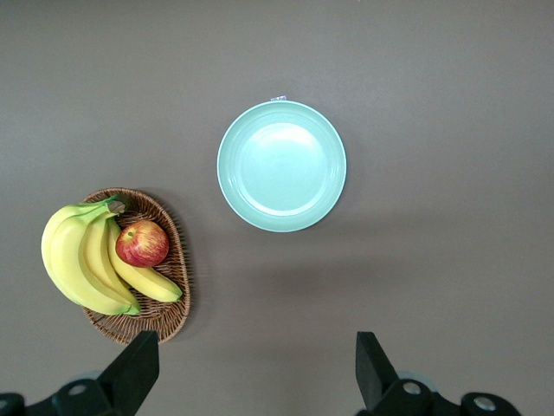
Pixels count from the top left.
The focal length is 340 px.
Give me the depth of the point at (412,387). Somewhere near 10.3cm.
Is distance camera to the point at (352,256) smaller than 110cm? yes
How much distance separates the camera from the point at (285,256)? It's about 55.6cm away.
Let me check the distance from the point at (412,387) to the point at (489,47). My estimate is 53.3cm.
